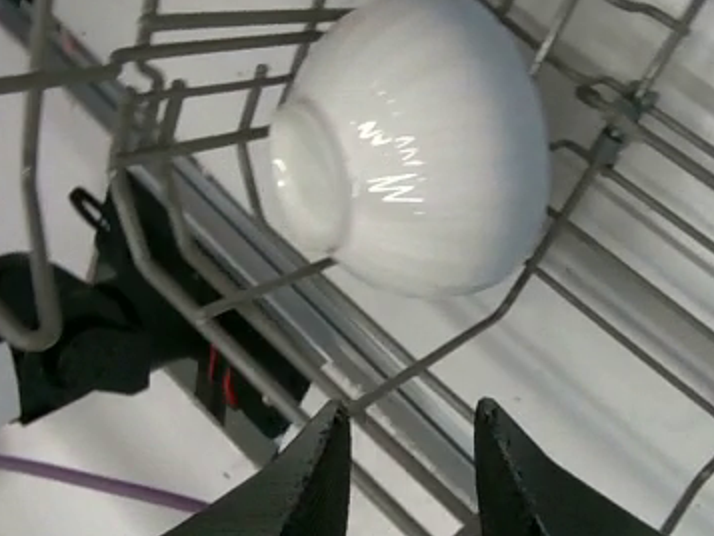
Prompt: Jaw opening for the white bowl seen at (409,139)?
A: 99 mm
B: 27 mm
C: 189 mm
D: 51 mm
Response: A: 99 mm

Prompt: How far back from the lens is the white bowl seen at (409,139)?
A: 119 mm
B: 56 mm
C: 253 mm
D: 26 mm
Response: C: 253 mm

